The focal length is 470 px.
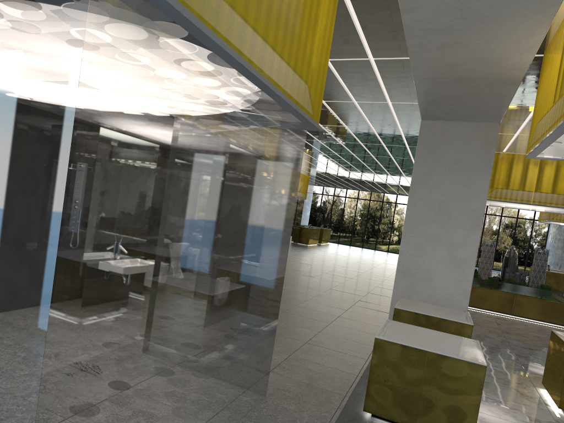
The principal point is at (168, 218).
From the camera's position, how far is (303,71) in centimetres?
561

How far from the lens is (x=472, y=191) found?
11001 millimetres

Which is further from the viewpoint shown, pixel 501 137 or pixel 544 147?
pixel 501 137

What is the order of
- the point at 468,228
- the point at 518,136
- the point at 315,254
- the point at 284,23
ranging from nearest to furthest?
1. the point at 284,23
2. the point at 468,228
3. the point at 518,136
4. the point at 315,254

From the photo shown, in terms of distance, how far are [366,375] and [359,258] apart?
28571mm

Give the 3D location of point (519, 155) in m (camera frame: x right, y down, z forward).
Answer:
(12.67, -2.27, 16.94)

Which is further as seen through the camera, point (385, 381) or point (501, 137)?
point (501, 137)

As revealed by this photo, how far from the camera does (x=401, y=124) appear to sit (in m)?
14.9

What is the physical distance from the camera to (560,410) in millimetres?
7937

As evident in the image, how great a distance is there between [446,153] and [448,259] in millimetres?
2520

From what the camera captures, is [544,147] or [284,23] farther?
[544,147]

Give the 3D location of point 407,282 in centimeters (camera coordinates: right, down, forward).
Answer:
(593, 157, 1163)

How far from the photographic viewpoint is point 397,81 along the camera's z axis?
1050 centimetres

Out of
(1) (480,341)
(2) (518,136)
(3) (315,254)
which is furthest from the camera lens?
(3) (315,254)

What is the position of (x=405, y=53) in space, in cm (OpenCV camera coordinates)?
(443, -308, 875)

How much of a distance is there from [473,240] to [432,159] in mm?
2131

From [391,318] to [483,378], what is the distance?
6.27 meters

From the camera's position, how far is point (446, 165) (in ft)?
37.0

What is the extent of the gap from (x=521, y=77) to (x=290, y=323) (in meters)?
6.73

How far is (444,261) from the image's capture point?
11.2 m

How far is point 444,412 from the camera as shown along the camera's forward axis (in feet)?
19.7

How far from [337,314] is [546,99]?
780cm

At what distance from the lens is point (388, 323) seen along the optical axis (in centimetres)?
743
